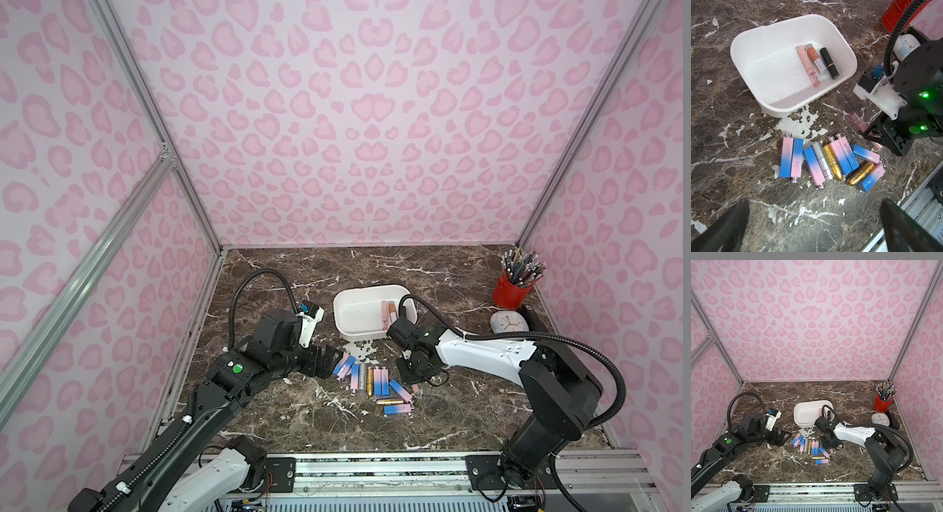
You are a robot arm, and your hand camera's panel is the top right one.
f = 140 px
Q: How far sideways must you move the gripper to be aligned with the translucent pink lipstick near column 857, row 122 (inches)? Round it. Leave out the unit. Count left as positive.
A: -4
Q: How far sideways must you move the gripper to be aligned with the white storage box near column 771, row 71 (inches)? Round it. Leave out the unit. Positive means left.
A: 4
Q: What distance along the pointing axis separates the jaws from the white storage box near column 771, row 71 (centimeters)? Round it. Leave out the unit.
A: 28
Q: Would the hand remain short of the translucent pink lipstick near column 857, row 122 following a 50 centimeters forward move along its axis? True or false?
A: false
